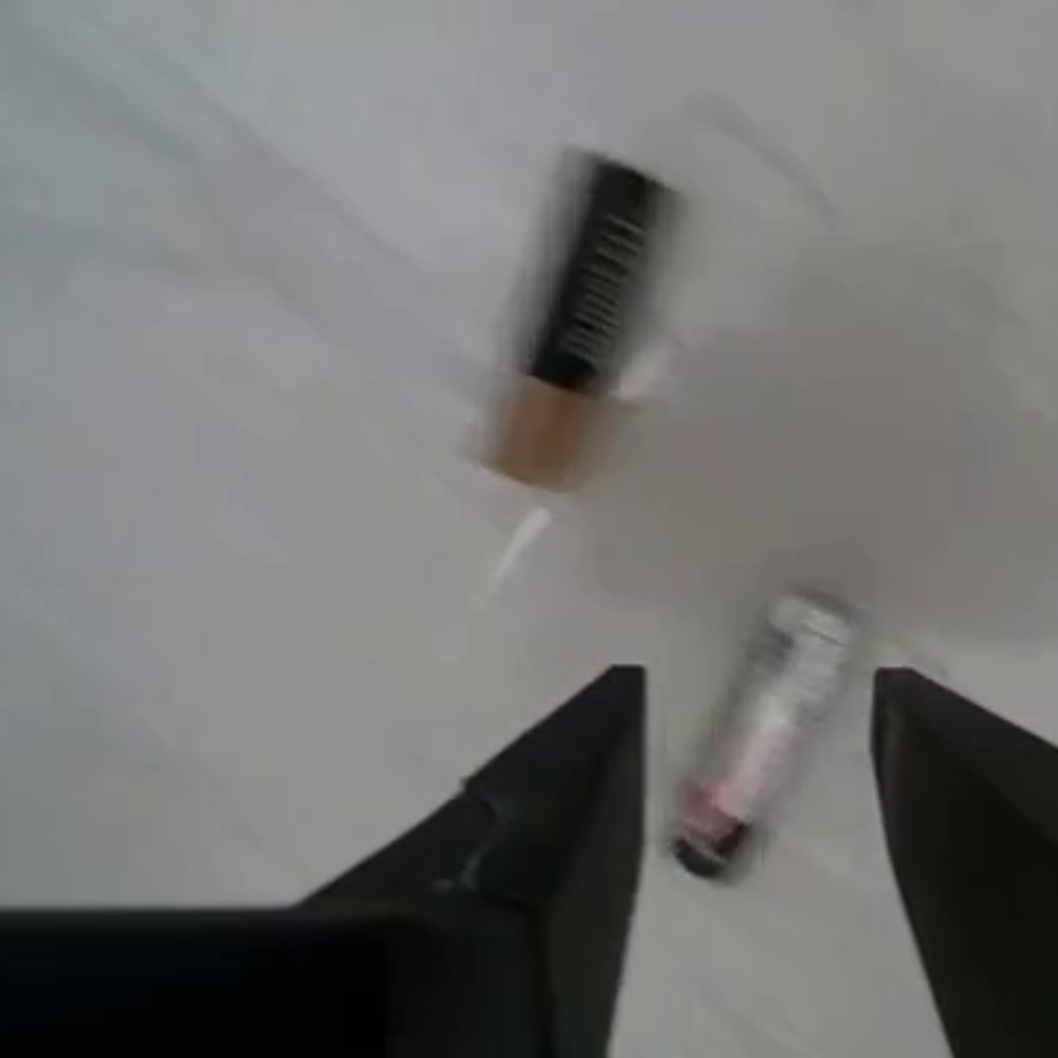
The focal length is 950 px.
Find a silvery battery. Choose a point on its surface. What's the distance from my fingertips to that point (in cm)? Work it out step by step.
Where the fingertips would meet: at (767, 697), depth ≈ 10.9 cm
Silvery battery: at (789, 689), depth ≈ 15.5 cm
Ahead = object depth - fingertip depth = 15.5 - 10.9 = 4.6 cm
Right of the fingertips ≈ 0.8 cm
Down from the fingertips ≈ 0.6 cm
Distance = √(ahead² + right² + down²) = √(4.6² + 0.8² + 0.6²) = 4.7 cm
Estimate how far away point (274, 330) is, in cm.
16.5
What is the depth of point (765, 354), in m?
0.146
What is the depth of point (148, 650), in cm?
18.8
